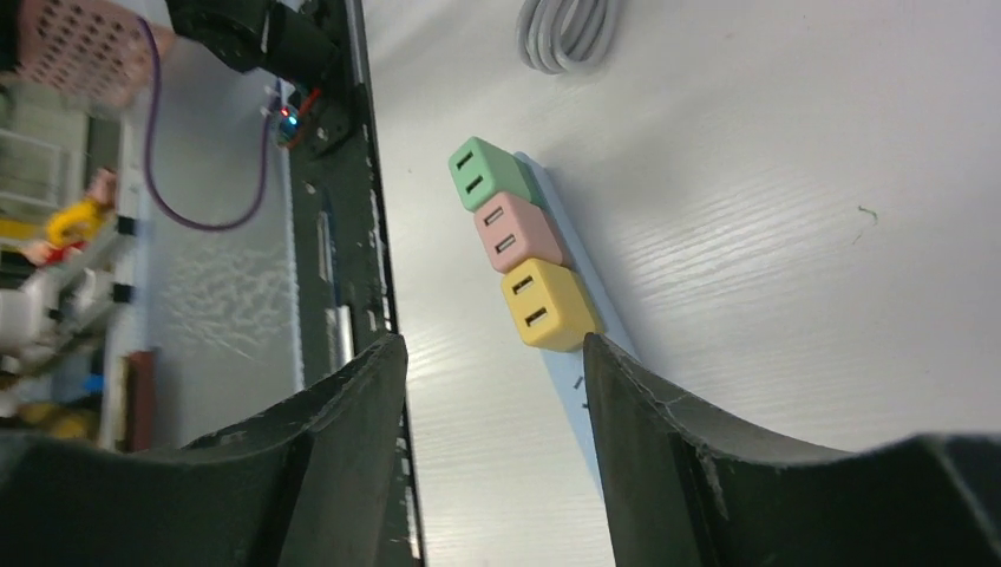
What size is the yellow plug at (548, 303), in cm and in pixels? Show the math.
Actual size ~ 5.1 cm
Endpoints: (528, 259), (571, 351)
Size in the image = sqrt((571 - 528)**2 + (351 - 259)**2) = 102 px
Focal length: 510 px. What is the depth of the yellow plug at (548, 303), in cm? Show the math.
Distance = focal length * actual size / size in the image = 510 * 5.1 / 102 = 25.5 cm
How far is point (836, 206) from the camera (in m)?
0.24
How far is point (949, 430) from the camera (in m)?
0.21
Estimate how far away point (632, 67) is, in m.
0.32
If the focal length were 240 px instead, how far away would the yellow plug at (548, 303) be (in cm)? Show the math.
Distance = focal length * actual size / size in the image = 240 * 5.1 / 102 = 12.0 cm
